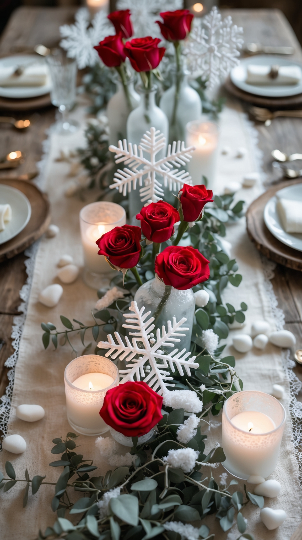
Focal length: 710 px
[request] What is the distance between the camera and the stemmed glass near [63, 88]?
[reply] about 126.7 cm
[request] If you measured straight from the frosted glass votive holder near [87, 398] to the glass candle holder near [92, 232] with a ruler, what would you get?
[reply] about 27.4 cm
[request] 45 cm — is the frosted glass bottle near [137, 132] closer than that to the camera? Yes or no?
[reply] no
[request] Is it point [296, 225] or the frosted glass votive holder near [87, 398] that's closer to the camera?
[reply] the frosted glass votive holder near [87, 398]
